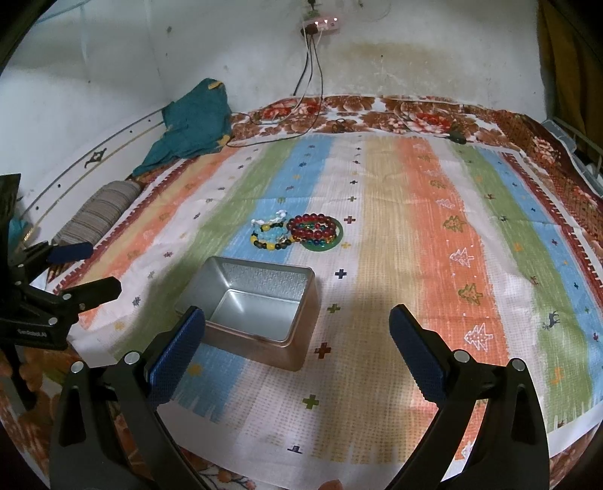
Measure the spot at pixel column 331, row 255 to the spot at pixel column 137, row 242, straight line. Report lengths in millimetres.
=> 455
need distance the spot at pixel column 421, row 171 to the spot at pixel column 352, row 208
Report lengths in millimetres.
=> 228
From where the camera stands, is the spot at pixel column 352, row 208 or the spot at pixel column 421, row 171 closer?
=> spot at pixel column 352, row 208
Can you tell how far the spot at pixel column 358, row 120 is from the camera? Report lengths in millimetres.
=> 770
How far apart, point to point, are the spot at pixel column 159, row 356 and the spot at pixel column 360, row 81? Report lengths in millimetres.
=> 1112
